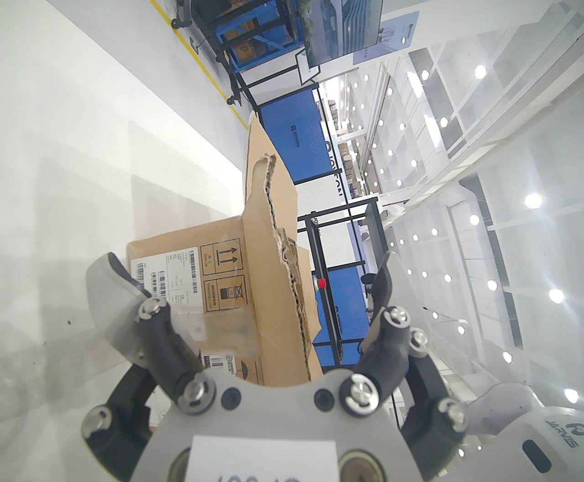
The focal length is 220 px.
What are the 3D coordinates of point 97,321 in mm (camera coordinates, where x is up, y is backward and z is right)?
(-30, -83, -72)

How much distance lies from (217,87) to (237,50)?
0.890m

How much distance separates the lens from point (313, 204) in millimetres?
3440

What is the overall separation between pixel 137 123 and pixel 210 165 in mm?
209

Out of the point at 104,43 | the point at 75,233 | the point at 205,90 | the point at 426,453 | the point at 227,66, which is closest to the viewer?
the point at 426,453

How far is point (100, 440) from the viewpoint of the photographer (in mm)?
65

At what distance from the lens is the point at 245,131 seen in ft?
10.143

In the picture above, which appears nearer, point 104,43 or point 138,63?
point 104,43

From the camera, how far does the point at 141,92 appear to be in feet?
1.100

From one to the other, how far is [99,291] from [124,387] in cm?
3.9

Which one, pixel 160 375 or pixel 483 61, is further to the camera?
pixel 483 61

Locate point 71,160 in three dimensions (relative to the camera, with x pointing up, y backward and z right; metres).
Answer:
(0.089, -0.216, -0.218)

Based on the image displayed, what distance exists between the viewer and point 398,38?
2.877 metres

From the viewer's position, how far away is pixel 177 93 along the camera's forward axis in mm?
1584

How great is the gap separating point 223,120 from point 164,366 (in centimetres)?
275.7

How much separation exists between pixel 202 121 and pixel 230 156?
51.8 centimetres

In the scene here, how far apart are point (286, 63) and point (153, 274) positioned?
3.849 meters

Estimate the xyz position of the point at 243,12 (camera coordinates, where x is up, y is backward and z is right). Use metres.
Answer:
(2.232, -1.947, -0.342)

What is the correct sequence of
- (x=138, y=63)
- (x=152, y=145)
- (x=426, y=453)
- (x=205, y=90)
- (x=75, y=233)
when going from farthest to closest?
(x=205, y=90) → (x=138, y=63) → (x=152, y=145) → (x=75, y=233) → (x=426, y=453)

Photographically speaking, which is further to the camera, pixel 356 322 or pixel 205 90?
pixel 356 322

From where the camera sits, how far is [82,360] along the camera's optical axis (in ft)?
0.636

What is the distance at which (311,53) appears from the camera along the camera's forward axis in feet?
7.874

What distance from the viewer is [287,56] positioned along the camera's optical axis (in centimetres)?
295.8
